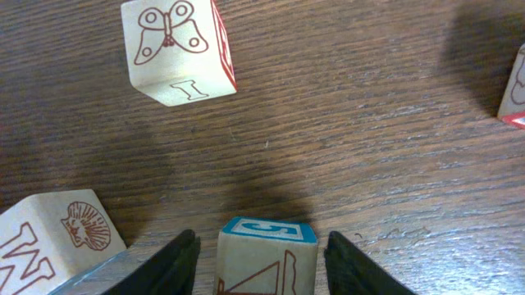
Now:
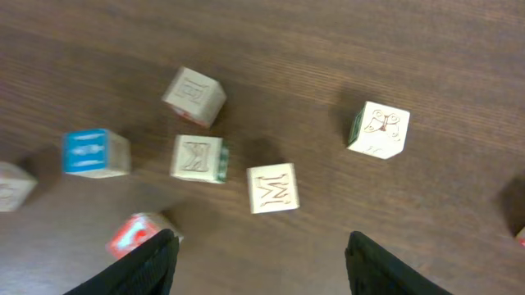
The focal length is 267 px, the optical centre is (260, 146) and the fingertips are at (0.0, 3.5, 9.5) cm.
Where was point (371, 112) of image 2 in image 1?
[135, 21]
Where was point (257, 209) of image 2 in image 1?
out of view
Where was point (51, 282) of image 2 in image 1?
out of view
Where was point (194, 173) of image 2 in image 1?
out of view
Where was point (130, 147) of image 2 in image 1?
out of view
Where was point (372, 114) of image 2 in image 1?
[139, 23]
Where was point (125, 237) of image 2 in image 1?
out of view
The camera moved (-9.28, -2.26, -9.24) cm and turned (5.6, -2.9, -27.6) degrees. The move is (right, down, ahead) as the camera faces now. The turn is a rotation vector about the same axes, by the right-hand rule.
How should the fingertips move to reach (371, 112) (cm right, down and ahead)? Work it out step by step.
Match in image 1: (135, 21)
Lens distortion: small
With the camera's turn undone = (135, 21) rotated by (-5.6, 2.9, 27.6) degrees = (217, 15)
Parallax in x = 217 - 371 = -154 px
Pixels from centre = 217 - 260 = -43 px
Depth = (focal length * move right - pixels from centre * move ahead) / parallax = (267 * (-9.28) - (-43) * (-9.24)) / (-154) = (-2477.76 - 397.32) / (-154) = -2875.08 / (-154) = 18.7 cm
Right of the camera = (x - centre x) * depth / focal length = (371 - 260) * 18.7 / 267 = 7.8 cm
Down from the camera = (y - centre y) * depth / focal length = (112 - 146) * 18.7 / 267 = -2.4 cm
From the fingertips = (right, down, depth) - fingertips = (7.8, -2.4, 18.7) - (0.0, 3.5, 9.5) = (7.8, -5.9, 9.2) cm
Between the fingers? no
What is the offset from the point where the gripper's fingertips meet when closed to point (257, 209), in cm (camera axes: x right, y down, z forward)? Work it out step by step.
Match in image 1: out of view, so can't triangulate
Estimated depth: about 17.6 cm
Right of the camera = (x - centre x) * depth / focal length = (257 - 260) * 17.6 / 267 = -0.2 cm
Down from the camera = (y - centre y) * depth / focal length = (209 - 146) * 17.6 / 267 = 4.2 cm
From the fingertips = (right, down, depth) - fingertips = (-0.2, 4.2, 17.6) - (0.0, 3.5, 9.5) = (-0.2, 0.7, 8.1) cm
Between the fingers? no
